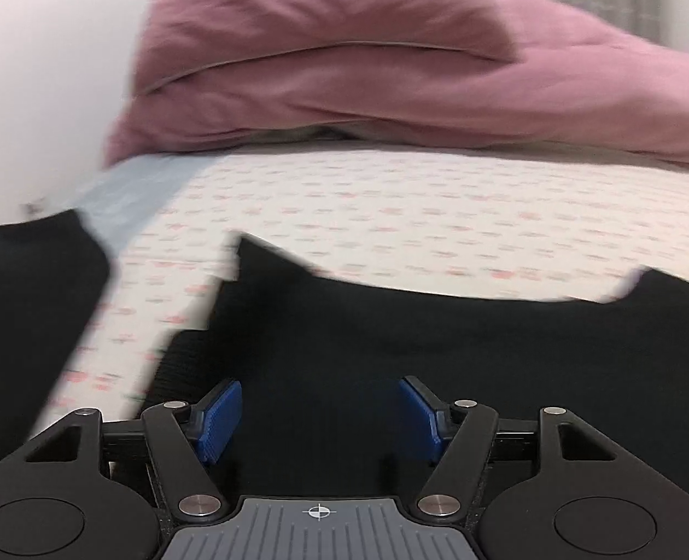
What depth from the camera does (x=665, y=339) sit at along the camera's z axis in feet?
0.727

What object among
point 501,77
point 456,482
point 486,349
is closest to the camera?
point 456,482

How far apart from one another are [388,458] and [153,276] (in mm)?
273

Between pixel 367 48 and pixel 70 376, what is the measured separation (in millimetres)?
540

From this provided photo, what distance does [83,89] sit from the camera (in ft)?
3.333

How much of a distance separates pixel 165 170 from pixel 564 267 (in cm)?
54.8

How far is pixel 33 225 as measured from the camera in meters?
0.312

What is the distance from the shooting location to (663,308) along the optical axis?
239mm

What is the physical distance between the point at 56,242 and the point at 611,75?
0.767 m

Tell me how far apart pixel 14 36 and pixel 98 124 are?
1.491 ft

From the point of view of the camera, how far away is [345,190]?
0.465 metres

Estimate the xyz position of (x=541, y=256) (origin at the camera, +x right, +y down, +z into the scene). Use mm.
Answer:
(177, -21, 336)

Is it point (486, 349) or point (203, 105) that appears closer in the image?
point (486, 349)

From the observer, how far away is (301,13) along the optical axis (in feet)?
1.591

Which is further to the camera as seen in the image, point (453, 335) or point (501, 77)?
point (501, 77)

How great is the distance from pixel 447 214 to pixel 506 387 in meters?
0.242

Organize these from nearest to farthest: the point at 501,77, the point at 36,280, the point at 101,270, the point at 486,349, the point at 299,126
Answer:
the point at 486,349
the point at 36,280
the point at 101,270
the point at 501,77
the point at 299,126

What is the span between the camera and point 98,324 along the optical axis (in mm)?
285

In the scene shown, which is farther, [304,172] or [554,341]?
[304,172]

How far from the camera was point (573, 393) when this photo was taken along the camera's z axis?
200 mm

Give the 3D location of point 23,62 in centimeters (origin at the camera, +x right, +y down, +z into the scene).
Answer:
(-90.5, -62.9, 76.3)

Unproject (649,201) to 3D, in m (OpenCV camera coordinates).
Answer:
(0.403, -0.103, 0.418)

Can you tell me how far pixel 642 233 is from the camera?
358 millimetres
